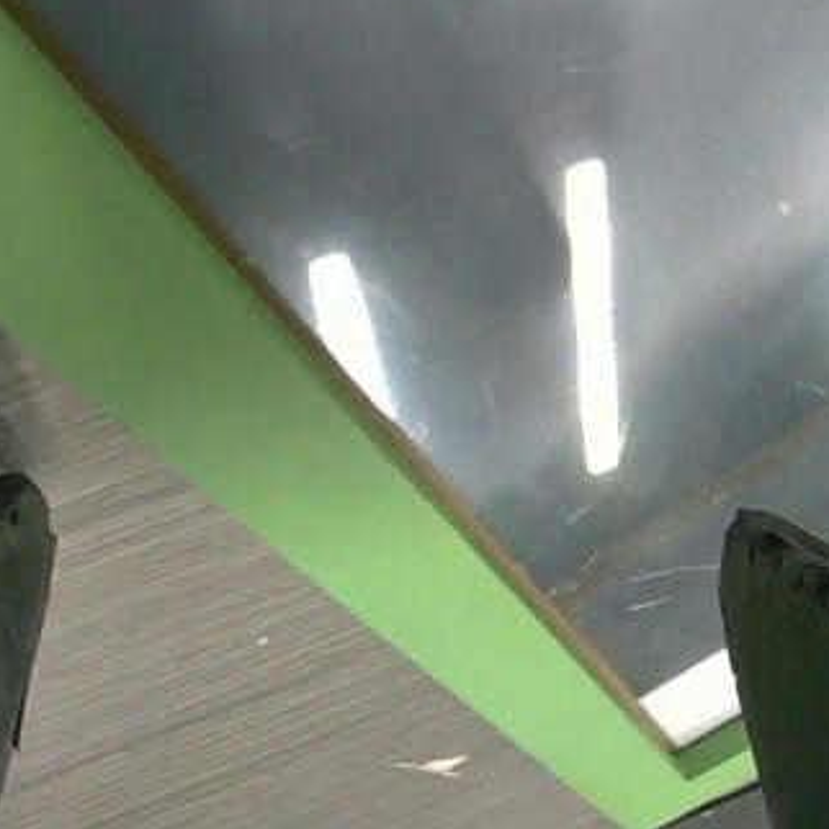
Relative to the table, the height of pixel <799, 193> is 0cm.
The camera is 11cm above the table.
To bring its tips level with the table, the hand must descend 2cm.
